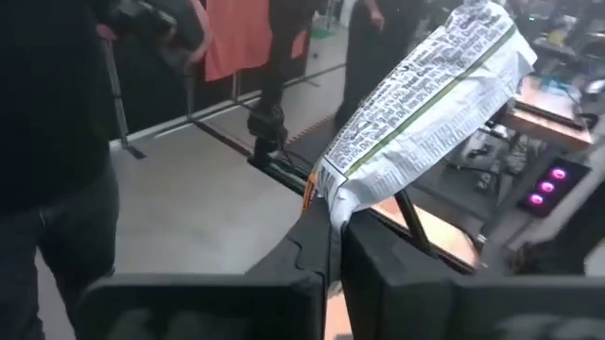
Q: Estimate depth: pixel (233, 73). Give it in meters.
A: Approximately 2.896 meters.
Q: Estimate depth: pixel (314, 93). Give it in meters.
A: Approximately 3.513 meters.
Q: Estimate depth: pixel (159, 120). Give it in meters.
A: Approximately 2.530 meters.
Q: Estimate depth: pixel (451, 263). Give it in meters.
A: Approximately 0.637 meters.
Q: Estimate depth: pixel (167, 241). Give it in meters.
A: Approximately 1.713 meters.
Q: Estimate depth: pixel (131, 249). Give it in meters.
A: Approximately 1.628 meters.
